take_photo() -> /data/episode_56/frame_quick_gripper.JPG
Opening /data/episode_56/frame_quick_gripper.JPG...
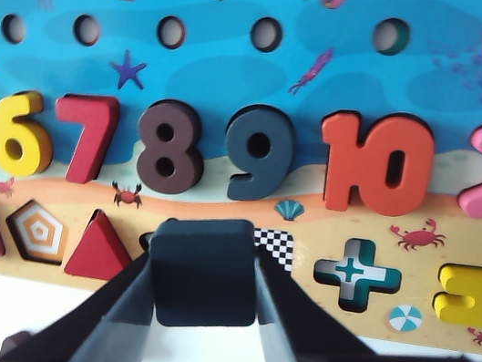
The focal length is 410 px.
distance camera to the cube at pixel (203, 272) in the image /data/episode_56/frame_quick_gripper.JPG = 0.115m
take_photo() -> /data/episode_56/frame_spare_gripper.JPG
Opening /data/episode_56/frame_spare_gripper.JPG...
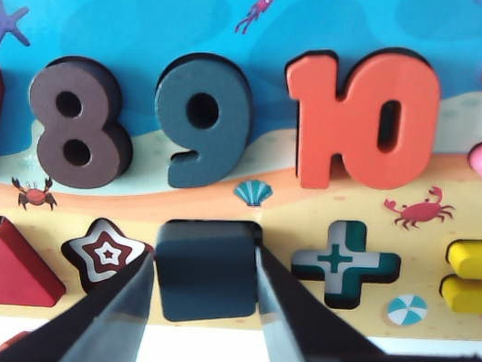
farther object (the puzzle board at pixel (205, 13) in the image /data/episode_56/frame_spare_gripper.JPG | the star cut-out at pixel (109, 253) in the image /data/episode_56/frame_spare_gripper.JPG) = the star cut-out
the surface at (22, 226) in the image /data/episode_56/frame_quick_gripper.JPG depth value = 0.240m
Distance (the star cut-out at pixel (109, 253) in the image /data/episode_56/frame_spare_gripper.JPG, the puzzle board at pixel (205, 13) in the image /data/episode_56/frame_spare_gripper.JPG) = 0.102m
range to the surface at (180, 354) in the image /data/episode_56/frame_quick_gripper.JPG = 0.238m
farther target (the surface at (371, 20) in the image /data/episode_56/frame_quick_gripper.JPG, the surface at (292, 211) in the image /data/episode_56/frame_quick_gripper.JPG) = the surface at (292, 211) in the image /data/episode_56/frame_quick_gripper.JPG
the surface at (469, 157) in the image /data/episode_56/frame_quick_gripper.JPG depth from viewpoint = 0.178m
